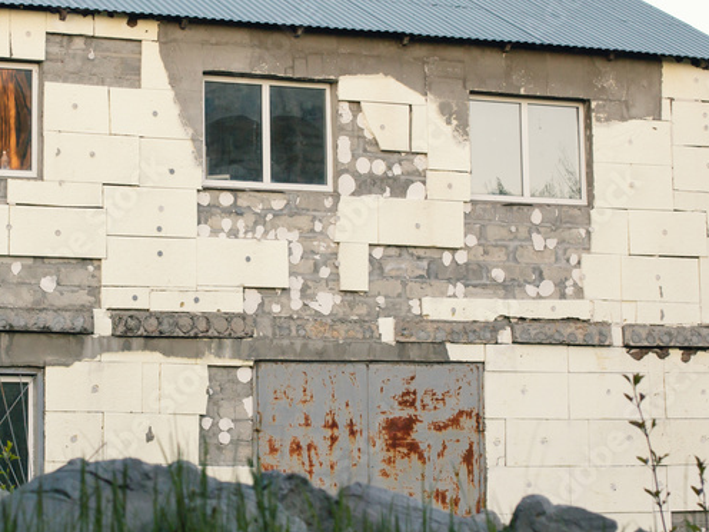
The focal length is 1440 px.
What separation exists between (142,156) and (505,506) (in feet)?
13.5

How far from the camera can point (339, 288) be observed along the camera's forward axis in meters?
11.8

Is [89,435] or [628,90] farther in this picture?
[628,90]

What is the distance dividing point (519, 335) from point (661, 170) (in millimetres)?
2115

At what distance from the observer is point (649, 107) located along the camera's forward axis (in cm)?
1315

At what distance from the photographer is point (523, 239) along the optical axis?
12.5m

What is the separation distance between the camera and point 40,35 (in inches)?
443

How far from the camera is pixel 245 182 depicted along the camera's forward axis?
11753 mm

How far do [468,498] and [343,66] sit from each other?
371 centimetres

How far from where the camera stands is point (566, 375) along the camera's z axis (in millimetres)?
12400

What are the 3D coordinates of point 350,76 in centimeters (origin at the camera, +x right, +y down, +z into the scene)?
(-3, -159, 1210)

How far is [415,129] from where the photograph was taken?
12.2m

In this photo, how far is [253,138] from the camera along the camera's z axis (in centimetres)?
1187

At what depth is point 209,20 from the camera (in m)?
11.7

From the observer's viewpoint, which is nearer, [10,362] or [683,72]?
[10,362]

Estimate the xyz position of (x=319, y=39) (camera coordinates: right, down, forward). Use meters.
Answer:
(-0.29, -1.90, 12.06)

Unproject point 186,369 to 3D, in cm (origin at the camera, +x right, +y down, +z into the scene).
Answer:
(-132, 82, 1127)

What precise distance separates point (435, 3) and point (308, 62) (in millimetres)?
1807

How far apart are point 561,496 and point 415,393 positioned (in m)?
1.51

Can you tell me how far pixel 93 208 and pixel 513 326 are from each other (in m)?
3.68
